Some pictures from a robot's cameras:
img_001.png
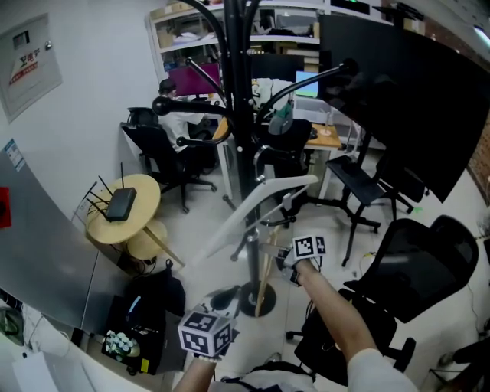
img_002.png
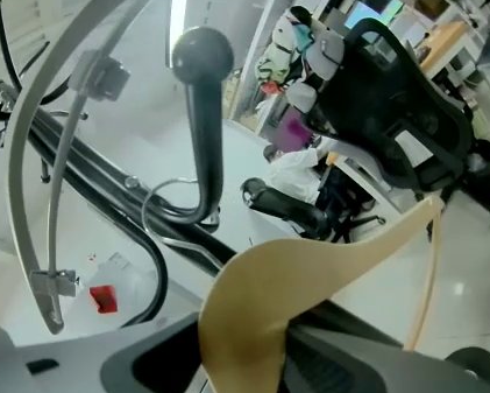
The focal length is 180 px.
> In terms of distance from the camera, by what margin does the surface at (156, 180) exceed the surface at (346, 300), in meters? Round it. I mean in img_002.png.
By about 0.5 m.
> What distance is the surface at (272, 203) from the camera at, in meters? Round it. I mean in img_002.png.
1.3 m or so.
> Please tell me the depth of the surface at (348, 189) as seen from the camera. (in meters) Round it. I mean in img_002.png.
I'd say 1.5 m.
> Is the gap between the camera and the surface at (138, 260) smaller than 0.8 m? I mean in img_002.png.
no
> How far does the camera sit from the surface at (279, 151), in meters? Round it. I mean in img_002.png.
The surface at (279, 151) sits about 1.7 m away.
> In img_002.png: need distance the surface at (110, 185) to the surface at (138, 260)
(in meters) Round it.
Best guess: 1.3 m.
